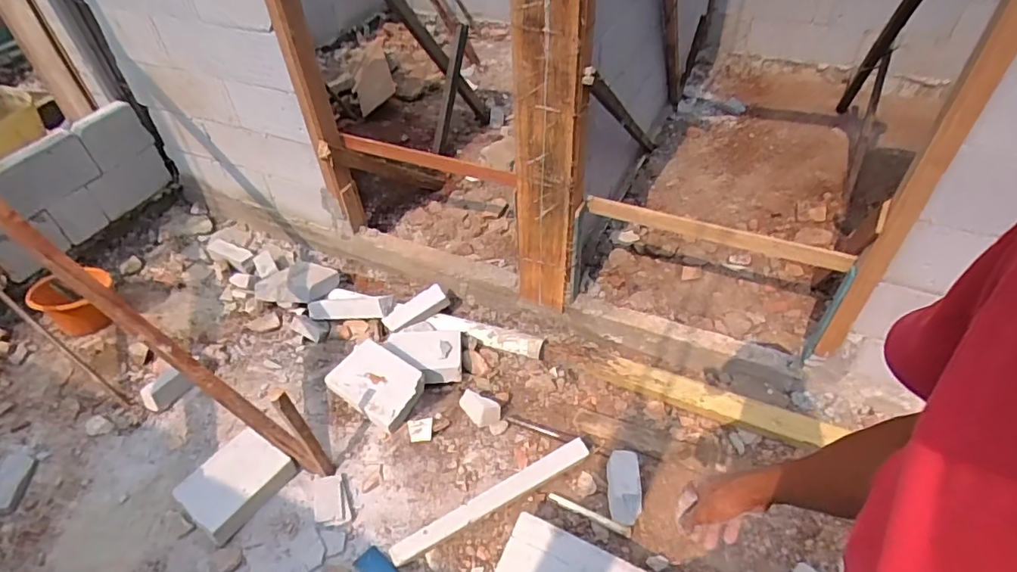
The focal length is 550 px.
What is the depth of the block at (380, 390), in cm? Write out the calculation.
Edges: (344, 358), (411, 410)
Physical span ≈ 27.7 cm
Span in the image = sqrt((411 - 344)^2 + (410 - 358)^2) = 85 px
Distance from the camera = focal length * physical span / span in the image = 550 * 27.7 / 85 = 179.2 cm
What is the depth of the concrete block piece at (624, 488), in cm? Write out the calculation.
Edges: (622, 450), (626, 526)
Physical span ≈ 21.4 cm
Span in the image = sqrt((626 - 622)^2 + (526 - 450)^2) = 76 px
Distance from the camera = focal length * physical span / span in the image = 550 * 21.4 / 76 = 154.9 cm
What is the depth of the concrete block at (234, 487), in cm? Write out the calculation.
Edges: (193, 521), (273, 445)
Physical span ≈ 31.3 cm
Span in the image = sqrt((273 - 193)^2 + (521 - 445)^2) = 110 px
Distance from the camera = focal length * physical span / span in the image = 550 * 31.3 / 110 = 156.5 cm
